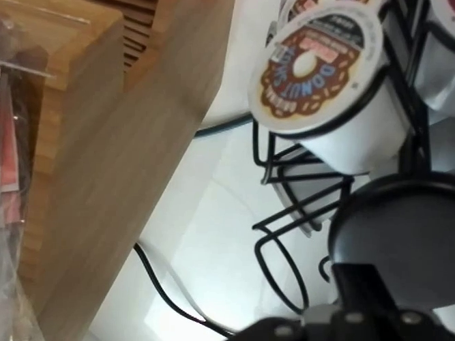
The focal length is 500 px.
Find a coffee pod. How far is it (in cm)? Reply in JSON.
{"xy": [323, 101], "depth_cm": 16.1}
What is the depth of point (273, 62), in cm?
18.0
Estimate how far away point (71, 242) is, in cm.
24.1
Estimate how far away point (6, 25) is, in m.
0.228
